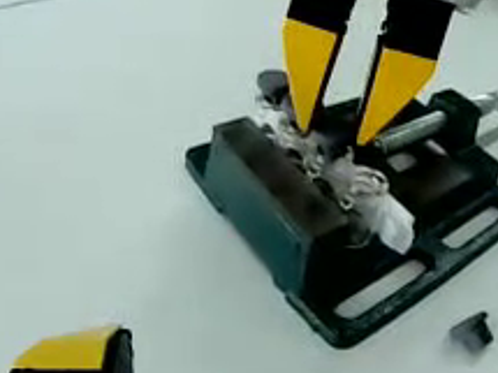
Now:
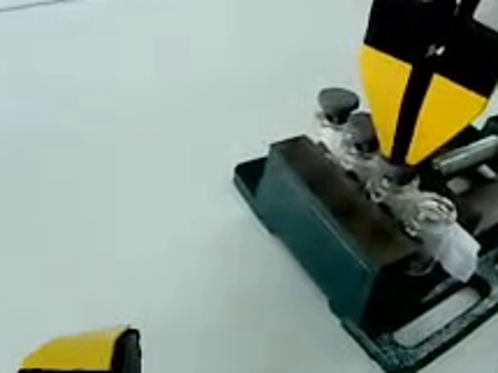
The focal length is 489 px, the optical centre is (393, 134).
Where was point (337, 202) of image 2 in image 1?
[273, 179]
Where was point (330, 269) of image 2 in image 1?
[271, 245]
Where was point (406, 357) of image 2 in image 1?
[347, 329]
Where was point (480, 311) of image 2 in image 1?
[424, 283]
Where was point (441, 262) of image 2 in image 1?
[378, 235]
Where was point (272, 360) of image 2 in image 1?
[218, 333]
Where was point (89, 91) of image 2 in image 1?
[52, 87]
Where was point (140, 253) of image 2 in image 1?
[97, 237]
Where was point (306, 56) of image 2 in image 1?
[262, 44]
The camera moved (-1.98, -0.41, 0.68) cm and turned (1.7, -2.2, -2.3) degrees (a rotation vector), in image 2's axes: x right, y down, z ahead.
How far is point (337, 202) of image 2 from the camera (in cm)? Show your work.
In image 1: (273, 179)
Lens distortion: small
With the camera's turn undone = (273, 179) rotated by (-1.7, 2.2, 2.3) degrees = (290, 189)
Disparity in x = 290 - 337 = -47 px
Pixels from centre = 290 - 393 = -103 px
Depth = (focal length * move right - pixels from centre * move ahead) / disparity = (489 * (-1.98) - (-103) * 0.68) / (-47) = (-968.22 - (-70.04)) / (-47) = -898.18 / (-47) = 19.1 cm
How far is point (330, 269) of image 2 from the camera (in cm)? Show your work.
In image 1: (271, 245)
Lens distortion: too large to triangulate
Estimated depth ≈ 18.8 cm
